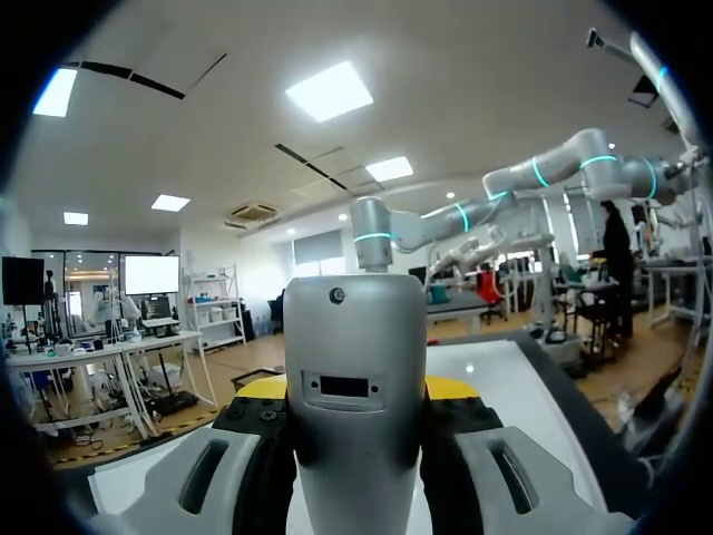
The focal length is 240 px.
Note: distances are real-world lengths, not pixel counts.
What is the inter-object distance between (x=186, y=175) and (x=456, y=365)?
3381 mm

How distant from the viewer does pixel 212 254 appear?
14.373 ft

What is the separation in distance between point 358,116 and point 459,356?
7.648 ft

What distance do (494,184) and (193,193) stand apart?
3716mm

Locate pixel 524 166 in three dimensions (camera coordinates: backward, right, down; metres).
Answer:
(-0.521, 0.479, -0.322)

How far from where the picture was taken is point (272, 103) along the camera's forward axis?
1577 mm

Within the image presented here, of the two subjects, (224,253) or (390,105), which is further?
(224,253)

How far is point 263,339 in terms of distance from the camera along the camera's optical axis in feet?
15.856

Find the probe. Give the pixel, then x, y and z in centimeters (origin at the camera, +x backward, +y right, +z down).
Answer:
[354, 379], at (-7.2, -0.2, 3.4)

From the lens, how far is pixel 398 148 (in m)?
2.721

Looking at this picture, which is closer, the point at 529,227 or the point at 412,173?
the point at 529,227

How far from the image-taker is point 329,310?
75 millimetres

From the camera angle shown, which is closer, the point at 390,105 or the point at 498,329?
the point at 390,105

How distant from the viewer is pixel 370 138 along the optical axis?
2442 millimetres

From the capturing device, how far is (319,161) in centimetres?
280.1

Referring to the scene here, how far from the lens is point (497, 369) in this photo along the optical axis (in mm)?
452

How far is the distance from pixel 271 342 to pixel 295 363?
495.1 centimetres

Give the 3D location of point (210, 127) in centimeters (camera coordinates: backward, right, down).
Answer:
(-160.1, -147.6, -143.9)
